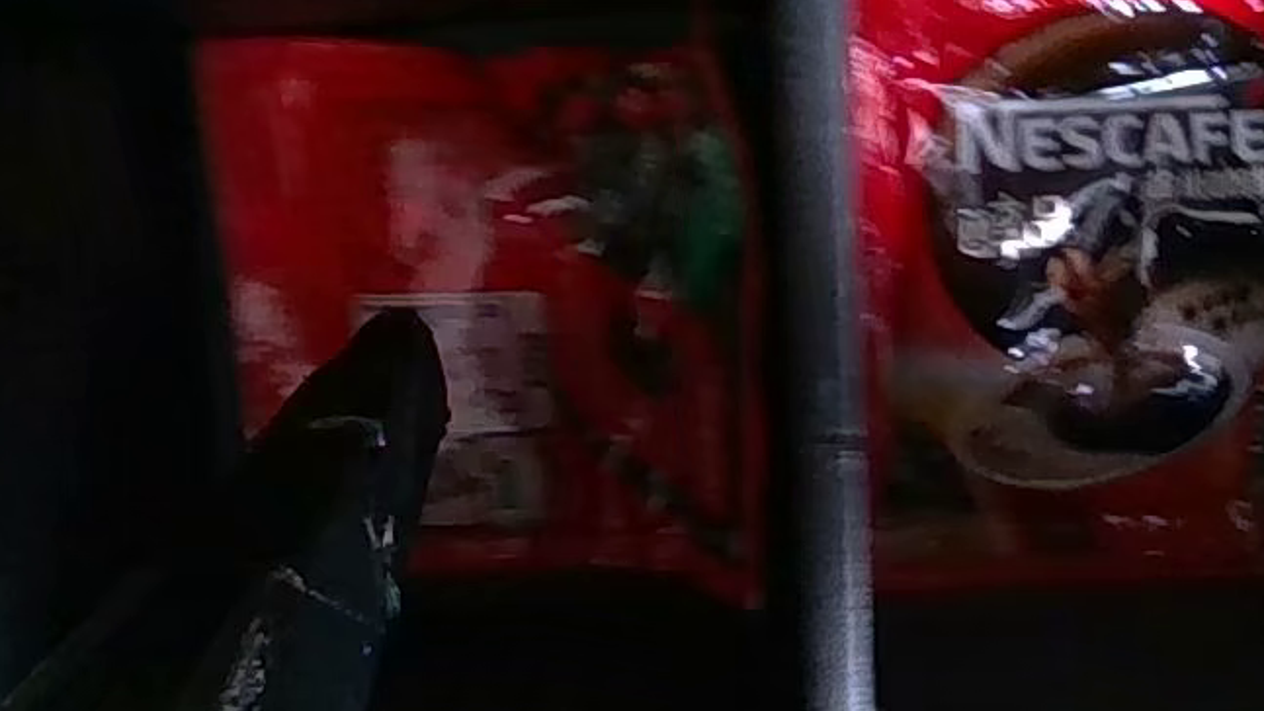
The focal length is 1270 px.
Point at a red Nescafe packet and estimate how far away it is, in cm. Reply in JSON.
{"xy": [506, 196], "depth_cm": 14.0}
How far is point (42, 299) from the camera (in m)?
0.118
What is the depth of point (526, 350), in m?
0.144
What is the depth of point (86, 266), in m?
0.125
